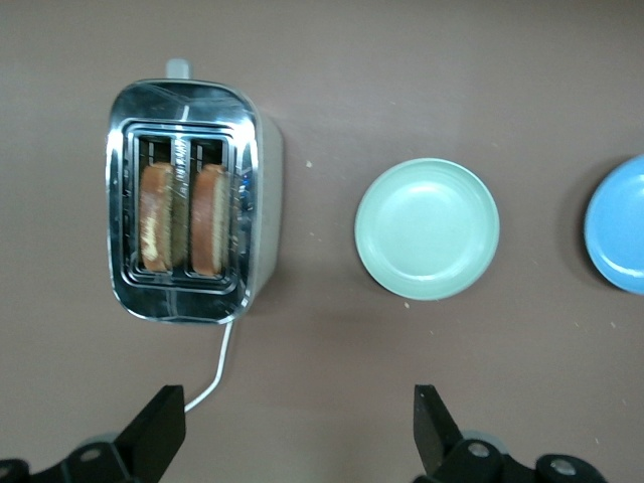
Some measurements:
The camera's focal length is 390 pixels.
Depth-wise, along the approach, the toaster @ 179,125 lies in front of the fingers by 223 mm.
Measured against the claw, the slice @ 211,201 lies left.
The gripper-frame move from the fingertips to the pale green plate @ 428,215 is 156 mm right, 71 mm up and 399 mm forward.
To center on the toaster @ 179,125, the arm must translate left.
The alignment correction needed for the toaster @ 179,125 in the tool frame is 130 mm left and 160 mm up.
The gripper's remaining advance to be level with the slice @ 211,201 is 195 mm.
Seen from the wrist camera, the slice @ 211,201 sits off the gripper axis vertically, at 86 mm up.
